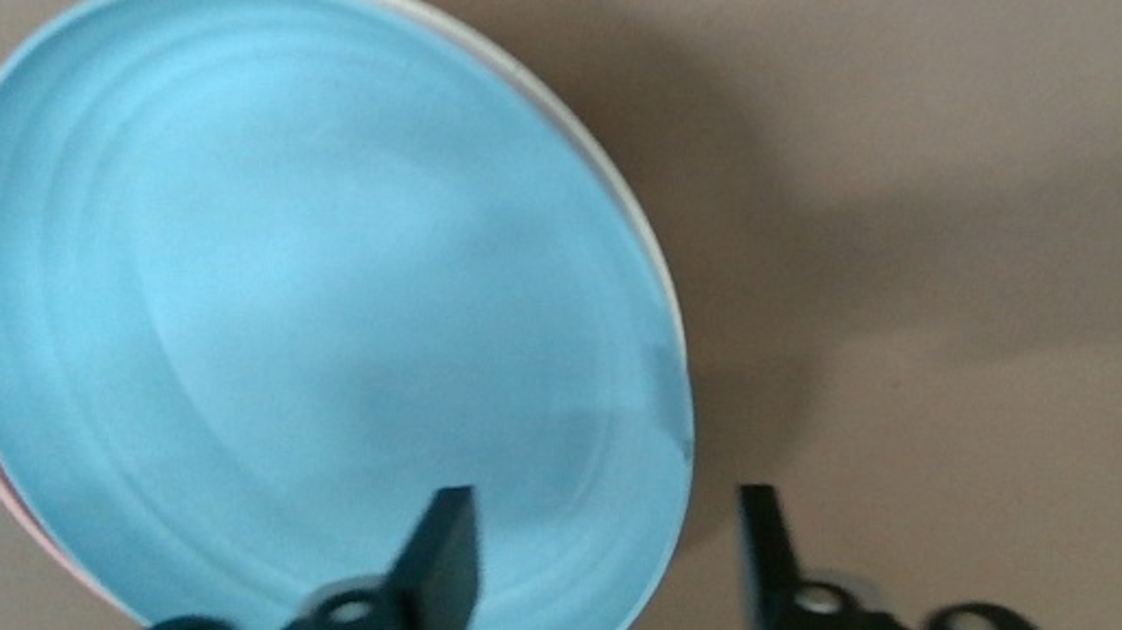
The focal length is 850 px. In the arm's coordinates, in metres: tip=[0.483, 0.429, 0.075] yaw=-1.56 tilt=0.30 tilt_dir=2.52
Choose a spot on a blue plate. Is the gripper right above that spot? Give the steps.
Blue plate: at (306, 271)
Where the gripper would land: (648, 402)
Offset right in the picture ≈ -0.088 m
Offset up in the picture ≈ 0.027 m
Picture right, in the arm's axes = (cos(yaw), sin(yaw)) = (cos(-1.56), sin(-1.56)) = (0.011, -1.000)
Picture up, in the arm's axes = (-sin(yaw), cos(yaw)) = (1.000, 0.011)
Move = offset right × picture right + offset up × picture up = -0.088 × (0.011, -1.000) + 0.027 × (1.000, 0.011) = (0.026, 0.088) m
Goal = tip + move = (0.483, 0.429) + (0.026, 0.088) = (0.509, 0.517) m
Length of the move = √(0.026² + 0.088²) = 0.092 m
Lined up (within 0.02 m)? 0.092 ≥ 0.02, so no
